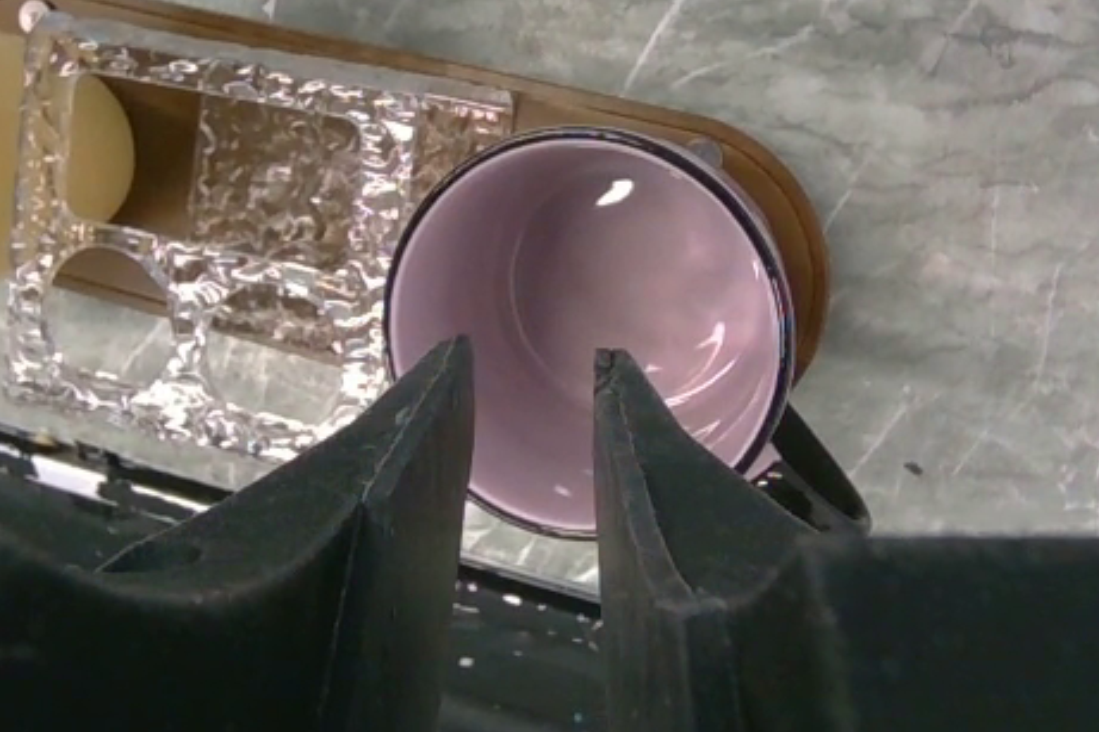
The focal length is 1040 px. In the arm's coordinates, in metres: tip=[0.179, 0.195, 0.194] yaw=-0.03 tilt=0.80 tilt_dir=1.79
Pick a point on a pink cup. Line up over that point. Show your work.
Pink cup: pixel (587, 246)
Spot straight below the gripper: (679, 252)
Error right in the picture ~ -0.026 m
Error up in the picture ~ 0.001 m
Picture right, in the arm's axes = (cos(yaw), sin(yaw)) = (cos(-0.03), sin(-0.03)) = (1.000, -0.030)
Picture up, in the arm's axes = (-sin(yaw), cos(yaw)) = (0.030, 1.000)
Move = error right * picture right + error up * picture up = -0.026 * (1.000, -0.030) + 0.001 * (0.030, 1.000) = (-0.026, 0.002) m
New position = tip + move = (0.179, 0.195) + (-0.026, 0.002) = (0.153, 0.197) m
Distance to move = sqrt((-0.026)**2 + 0.002**2) = 0.026 m
Lined up before moving (within 0.02 m)? 0.026 >= 0.02, so no
